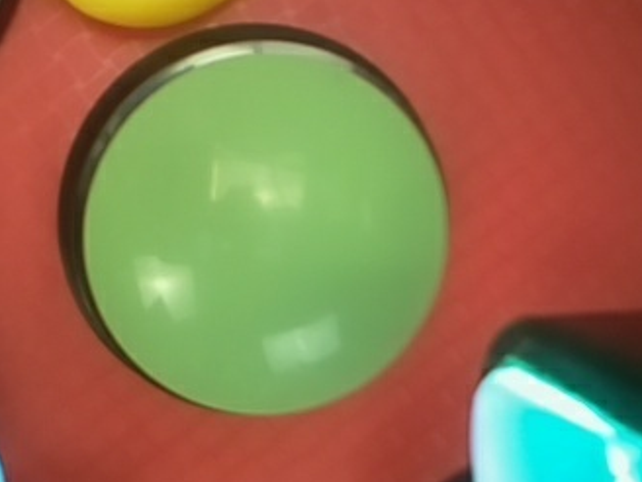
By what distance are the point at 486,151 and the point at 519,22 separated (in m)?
0.03

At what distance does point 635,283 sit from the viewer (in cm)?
17.3

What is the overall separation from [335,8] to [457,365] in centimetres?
9.1

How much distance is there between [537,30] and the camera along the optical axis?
15.7cm

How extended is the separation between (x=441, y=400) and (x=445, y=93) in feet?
0.25

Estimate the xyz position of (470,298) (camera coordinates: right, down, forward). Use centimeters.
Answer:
(3.7, 1.4, 16.4)

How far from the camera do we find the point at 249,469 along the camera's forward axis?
159 mm

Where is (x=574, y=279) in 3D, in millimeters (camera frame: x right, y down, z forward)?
(64, 10, 169)

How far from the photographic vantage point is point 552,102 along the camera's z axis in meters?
0.16

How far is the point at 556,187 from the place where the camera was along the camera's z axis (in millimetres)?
165

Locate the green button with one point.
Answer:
(261, 228)

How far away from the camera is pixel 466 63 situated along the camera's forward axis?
0.15m

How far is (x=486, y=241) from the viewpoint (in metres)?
0.16

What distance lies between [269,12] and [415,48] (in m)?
0.04

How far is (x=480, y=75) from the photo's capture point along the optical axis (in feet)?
0.51
